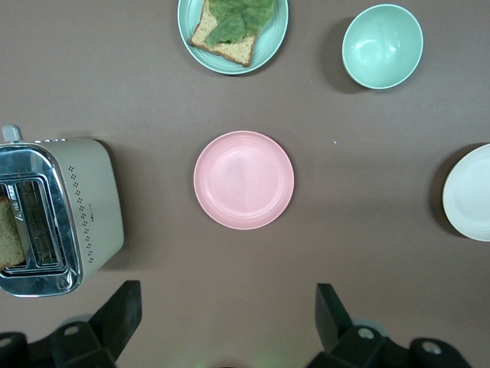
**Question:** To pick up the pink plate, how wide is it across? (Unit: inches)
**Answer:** Roughly 7.9 in

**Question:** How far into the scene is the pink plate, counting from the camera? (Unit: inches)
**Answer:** Roughly 23.8 in

